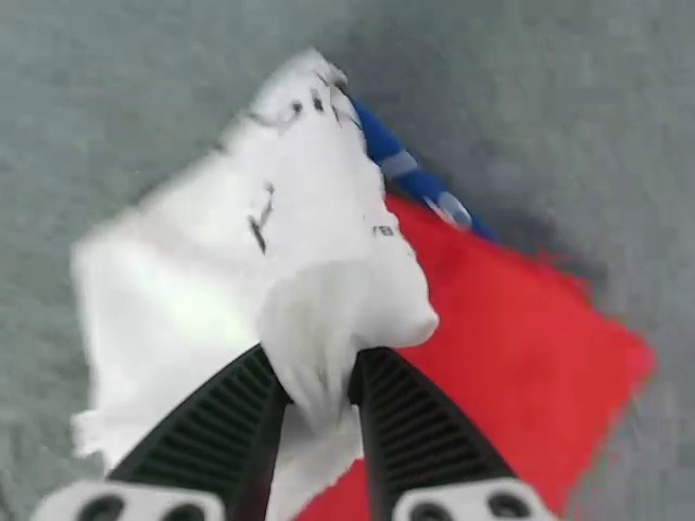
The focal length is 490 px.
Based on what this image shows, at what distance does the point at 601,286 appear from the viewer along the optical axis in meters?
0.261

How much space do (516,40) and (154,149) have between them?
20.3cm

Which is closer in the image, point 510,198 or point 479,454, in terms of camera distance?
point 479,454

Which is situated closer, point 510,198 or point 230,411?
point 230,411

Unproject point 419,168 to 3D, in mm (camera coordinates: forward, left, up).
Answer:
(244, -38, 43)

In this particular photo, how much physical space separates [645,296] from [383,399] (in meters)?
0.215

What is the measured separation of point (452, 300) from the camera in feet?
0.679

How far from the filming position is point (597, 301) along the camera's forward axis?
26.0cm

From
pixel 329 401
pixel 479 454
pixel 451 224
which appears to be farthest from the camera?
pixel 451 224

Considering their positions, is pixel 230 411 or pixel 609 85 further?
pixel 609 85

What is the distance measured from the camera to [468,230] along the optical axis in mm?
235

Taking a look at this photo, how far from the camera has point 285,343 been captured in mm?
116

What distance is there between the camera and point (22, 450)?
262mm

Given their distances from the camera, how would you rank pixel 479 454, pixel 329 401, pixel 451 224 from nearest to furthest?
pixel 479 454 < pixel 329 401 < pixel 451 224

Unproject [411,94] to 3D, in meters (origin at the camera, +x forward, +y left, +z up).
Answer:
(0.266, -0.037, 0.087)

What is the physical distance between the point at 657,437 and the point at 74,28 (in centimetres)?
37.8

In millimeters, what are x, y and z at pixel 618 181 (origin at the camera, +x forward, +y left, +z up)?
(264, -147, 39)

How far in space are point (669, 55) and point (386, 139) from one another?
165mm

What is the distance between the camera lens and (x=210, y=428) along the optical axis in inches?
3.62

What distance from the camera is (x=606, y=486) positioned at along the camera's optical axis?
250 mm

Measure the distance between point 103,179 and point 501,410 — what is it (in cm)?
22.8

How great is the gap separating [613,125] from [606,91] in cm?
1.8

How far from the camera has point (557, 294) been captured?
20.5cm
